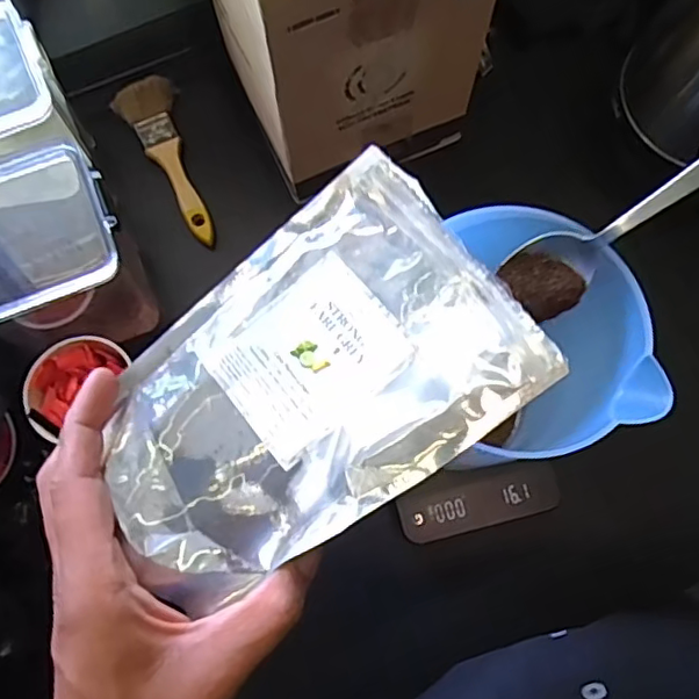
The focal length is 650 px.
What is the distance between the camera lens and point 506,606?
0.545m

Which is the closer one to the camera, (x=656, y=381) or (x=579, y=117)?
(x=656, y=381)

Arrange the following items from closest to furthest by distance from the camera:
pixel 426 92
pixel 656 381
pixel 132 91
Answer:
pixel 656 381
pixel 426 92
pixel 132 91

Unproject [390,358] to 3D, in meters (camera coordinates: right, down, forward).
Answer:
(0.016, 0.003, 0.257)

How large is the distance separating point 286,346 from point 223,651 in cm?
11.8

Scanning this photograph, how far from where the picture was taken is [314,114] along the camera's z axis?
19.19 inches

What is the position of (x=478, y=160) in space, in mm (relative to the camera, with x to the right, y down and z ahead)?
(133, -194, 671)

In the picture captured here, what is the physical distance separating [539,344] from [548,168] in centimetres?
46.2

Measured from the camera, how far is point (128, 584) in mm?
244

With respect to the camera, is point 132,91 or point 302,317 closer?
point 302,317

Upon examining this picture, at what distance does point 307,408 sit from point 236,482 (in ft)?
0.201

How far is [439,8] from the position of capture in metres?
0.435

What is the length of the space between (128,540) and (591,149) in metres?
0.595

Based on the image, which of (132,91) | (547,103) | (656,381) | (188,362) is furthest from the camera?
(547,103)

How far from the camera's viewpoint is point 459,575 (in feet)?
1.792

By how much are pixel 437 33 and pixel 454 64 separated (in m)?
0.048

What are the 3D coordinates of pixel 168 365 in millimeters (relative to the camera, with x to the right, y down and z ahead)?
(-77, 7, 280)

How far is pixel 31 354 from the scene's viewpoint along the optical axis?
455 millimetres

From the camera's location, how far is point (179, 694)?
0.239m

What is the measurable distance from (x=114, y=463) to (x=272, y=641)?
0.314 feet

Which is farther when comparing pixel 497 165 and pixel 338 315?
pixel 497 165

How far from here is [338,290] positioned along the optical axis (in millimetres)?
268

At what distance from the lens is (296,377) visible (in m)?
0.262
